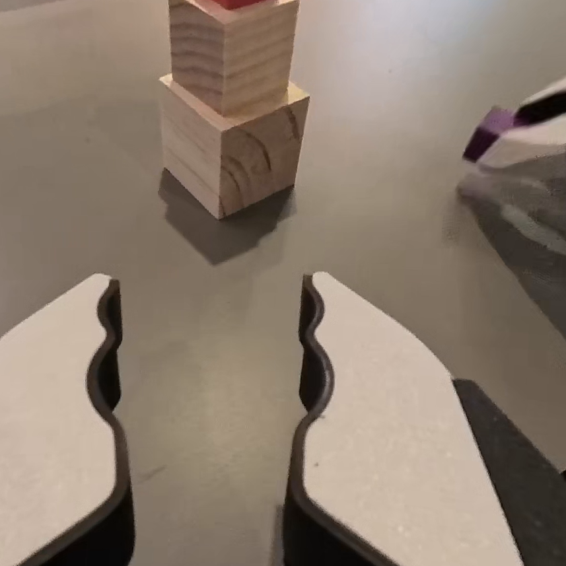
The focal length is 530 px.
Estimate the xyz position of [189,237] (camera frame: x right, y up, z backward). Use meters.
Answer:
(-0.047, 0.021, -0.254)

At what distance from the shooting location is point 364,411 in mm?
86

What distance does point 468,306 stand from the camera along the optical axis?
0.809 feet

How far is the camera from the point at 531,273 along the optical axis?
264 millimetres

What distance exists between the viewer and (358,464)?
76 millimetres

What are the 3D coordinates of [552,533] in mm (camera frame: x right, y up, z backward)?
(33, -32, -70)

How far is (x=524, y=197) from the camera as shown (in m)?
0.30

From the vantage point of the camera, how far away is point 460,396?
0.300ft

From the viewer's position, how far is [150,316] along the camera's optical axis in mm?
221

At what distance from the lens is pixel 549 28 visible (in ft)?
1.43

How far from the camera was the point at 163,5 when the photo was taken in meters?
0.41
